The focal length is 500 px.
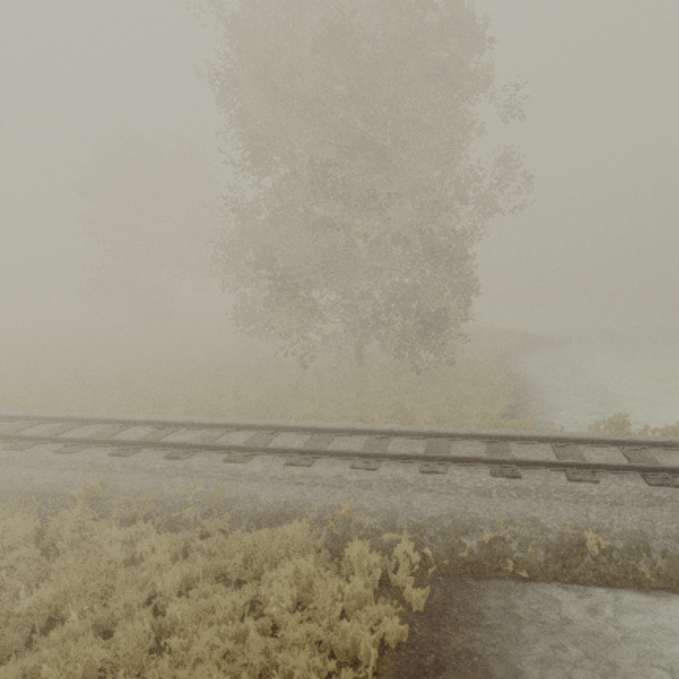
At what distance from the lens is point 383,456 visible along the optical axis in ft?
34.0

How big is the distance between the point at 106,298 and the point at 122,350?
15.3 metres

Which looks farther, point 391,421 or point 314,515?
point 391,421

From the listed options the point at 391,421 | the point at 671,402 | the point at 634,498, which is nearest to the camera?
the point at 634,498

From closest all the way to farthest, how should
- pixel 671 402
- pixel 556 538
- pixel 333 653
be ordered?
pixel 333 653, pixel 556 538, pixel 671 402

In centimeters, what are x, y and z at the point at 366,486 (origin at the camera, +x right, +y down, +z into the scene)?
(53, 286, 952)

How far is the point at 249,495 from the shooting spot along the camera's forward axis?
9426 mm

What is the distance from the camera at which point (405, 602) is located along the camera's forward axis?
270 inches

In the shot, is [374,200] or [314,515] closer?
[314,515]

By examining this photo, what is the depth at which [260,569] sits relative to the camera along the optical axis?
7.65 meters

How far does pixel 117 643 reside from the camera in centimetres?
603

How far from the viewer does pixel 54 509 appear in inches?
383

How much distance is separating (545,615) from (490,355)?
20.1 metres

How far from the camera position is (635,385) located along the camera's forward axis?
20349mm

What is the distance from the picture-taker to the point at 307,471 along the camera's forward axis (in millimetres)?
10087

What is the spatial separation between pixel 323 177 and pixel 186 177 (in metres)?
32.2

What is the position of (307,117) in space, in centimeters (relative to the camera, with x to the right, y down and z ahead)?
(-103, -757, 1817)

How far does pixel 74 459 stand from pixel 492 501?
9020 millimetres

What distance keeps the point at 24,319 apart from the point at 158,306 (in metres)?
25.6

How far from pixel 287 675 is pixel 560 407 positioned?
14.3m

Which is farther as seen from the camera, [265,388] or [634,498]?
[265,388]

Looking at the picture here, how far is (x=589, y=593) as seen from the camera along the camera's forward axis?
6978 millimetres
